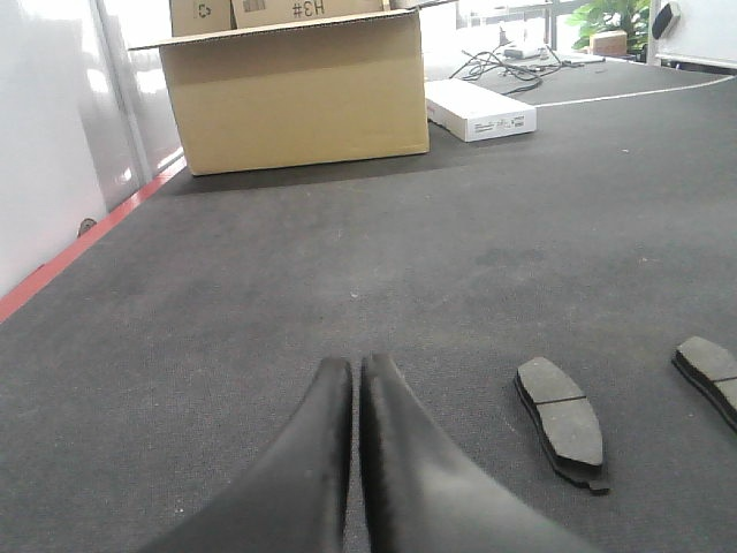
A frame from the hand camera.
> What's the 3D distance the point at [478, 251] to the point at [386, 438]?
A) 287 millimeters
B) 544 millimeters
B)
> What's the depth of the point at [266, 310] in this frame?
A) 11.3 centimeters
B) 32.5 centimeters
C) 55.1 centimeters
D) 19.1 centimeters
C)
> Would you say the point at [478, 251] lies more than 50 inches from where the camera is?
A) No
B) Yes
A)
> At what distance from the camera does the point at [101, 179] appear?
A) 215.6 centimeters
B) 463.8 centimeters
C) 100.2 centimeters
C)
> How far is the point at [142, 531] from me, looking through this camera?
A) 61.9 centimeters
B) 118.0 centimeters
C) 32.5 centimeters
C)
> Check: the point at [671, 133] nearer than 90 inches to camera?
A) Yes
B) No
A)
